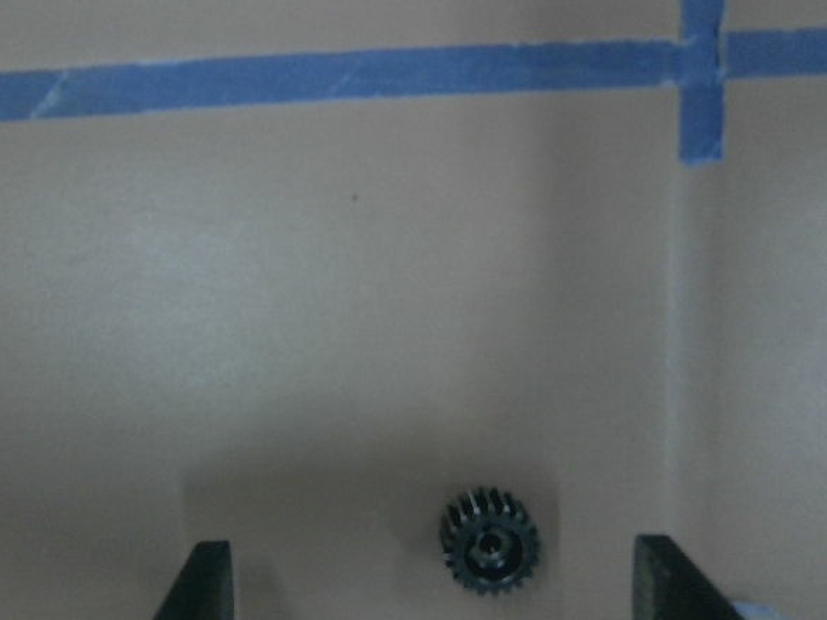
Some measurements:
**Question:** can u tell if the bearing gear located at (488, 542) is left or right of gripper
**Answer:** right

